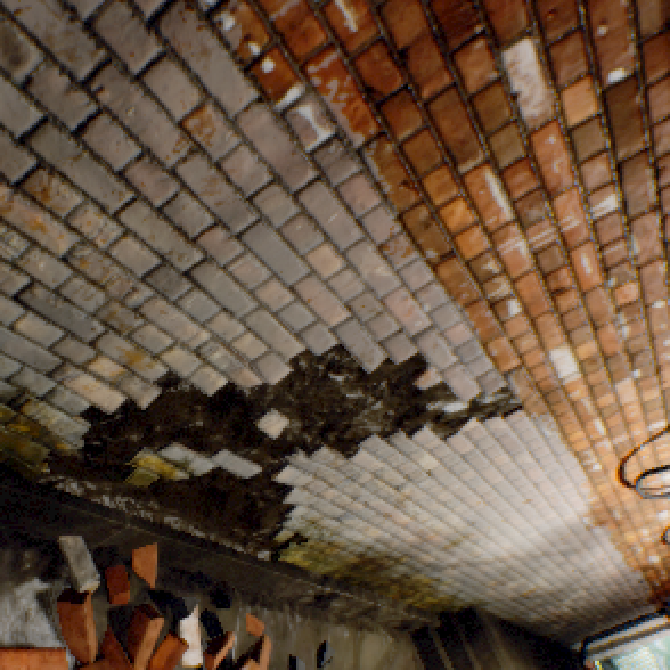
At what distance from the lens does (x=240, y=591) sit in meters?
4.04

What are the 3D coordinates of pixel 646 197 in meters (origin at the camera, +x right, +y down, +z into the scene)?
(0.91, -0.38, 2.58)

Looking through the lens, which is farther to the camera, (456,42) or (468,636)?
(468,636)

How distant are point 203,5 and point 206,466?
6.09ft

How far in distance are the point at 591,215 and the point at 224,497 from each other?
183 cm

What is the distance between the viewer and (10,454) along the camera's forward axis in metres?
2.38

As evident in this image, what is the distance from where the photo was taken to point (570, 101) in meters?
2.14

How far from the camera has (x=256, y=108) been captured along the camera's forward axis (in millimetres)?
1781

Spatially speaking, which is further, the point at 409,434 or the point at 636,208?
the point at 409,434

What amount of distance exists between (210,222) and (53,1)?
0.69m

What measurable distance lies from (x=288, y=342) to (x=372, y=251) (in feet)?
1.37

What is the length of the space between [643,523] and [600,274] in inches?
156

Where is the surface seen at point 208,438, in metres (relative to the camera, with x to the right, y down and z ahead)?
(-0.50, 0.42, 2.83)

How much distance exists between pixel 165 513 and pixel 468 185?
6.27 feet

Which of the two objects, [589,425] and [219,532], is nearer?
[219,532]

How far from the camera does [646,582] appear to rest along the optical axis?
8.45 meters

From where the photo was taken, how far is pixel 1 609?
8.06 feet

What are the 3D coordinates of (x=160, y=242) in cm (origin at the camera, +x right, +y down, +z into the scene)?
(-48, -24, 197)

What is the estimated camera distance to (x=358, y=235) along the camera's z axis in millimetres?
2260

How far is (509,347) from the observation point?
3114 mm

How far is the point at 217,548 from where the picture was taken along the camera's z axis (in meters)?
3.57

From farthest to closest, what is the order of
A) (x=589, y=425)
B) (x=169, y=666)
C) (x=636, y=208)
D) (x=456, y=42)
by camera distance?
(x=589, y=425), (x=169, y=666), (x=636, y=208), (x=456, y=42)

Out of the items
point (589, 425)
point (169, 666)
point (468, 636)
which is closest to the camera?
point (169, 666)
